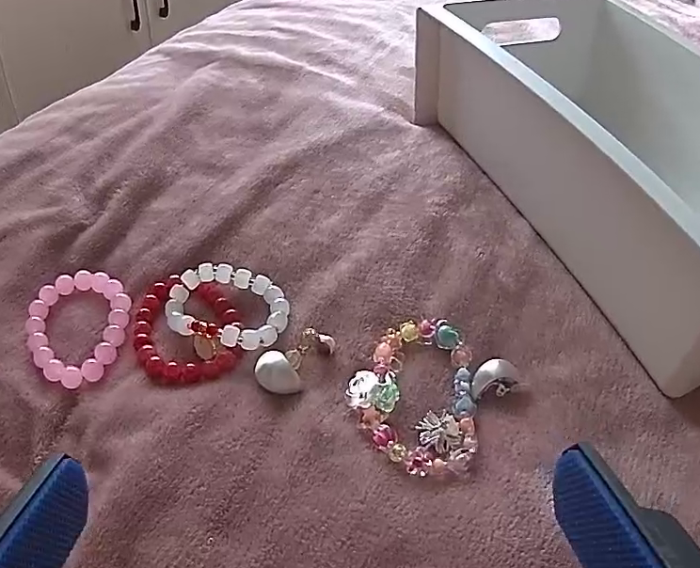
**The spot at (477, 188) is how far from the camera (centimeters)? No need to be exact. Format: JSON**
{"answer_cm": 38}

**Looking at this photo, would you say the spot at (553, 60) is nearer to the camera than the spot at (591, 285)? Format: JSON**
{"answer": false}

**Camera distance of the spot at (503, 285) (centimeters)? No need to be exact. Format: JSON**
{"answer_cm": 32}

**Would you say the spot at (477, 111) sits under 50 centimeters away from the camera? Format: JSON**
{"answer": true}

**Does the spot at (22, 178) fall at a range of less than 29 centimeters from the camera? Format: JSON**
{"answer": false}

